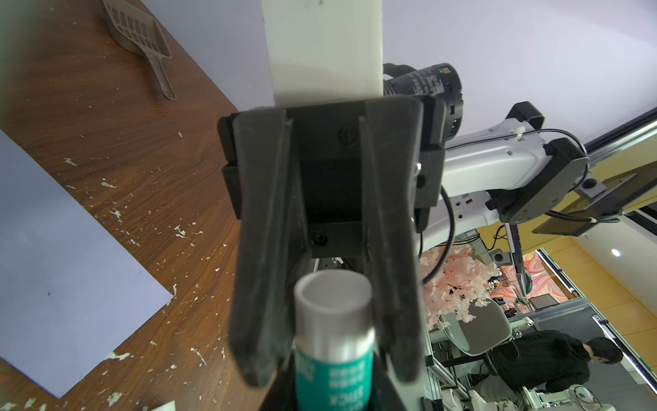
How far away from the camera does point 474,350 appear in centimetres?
109.3

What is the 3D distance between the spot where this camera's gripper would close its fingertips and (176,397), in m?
0.236

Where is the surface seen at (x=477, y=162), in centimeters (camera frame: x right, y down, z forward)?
(16.4, -6.2, 25.6)

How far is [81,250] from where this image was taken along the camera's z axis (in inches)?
8.94

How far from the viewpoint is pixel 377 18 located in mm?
82

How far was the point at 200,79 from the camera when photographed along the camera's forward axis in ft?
1.641

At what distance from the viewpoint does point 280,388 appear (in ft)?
0.233

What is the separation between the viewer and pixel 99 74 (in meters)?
0.326

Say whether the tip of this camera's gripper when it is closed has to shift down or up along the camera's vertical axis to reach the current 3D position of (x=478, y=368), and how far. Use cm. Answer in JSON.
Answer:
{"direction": "down", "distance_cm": 88.5}

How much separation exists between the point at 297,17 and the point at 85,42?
45.9 cm

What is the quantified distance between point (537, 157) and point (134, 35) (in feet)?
2.058

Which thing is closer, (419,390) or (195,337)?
(195,337)

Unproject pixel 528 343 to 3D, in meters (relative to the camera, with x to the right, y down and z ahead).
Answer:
(1.271, 0.715, 1.474)

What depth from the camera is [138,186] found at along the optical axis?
0.298m

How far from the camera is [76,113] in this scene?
11.06 inches

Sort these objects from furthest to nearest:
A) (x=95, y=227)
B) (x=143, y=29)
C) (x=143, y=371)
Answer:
(x=143, y=29)
(x=95, y=227)
(x=143, y=371)

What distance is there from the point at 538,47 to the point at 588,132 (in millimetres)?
256

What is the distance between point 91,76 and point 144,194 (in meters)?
0.177

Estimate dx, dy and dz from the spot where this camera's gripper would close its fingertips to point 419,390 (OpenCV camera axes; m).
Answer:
(0.230, 0.352, 0.499)

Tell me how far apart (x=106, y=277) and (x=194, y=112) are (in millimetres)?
324

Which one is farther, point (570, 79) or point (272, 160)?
point (570, 79)

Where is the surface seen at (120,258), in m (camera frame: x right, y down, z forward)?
(-0.225, 0.036, 0.248)

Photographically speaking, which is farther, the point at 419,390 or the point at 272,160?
the point at 419,390

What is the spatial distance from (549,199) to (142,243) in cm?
50.8

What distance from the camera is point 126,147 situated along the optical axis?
31.0cm

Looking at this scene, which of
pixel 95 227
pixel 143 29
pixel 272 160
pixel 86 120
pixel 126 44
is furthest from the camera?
pixel 143 29

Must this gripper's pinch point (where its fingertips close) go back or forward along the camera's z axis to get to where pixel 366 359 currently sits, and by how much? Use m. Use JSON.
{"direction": "back", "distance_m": 0.034}
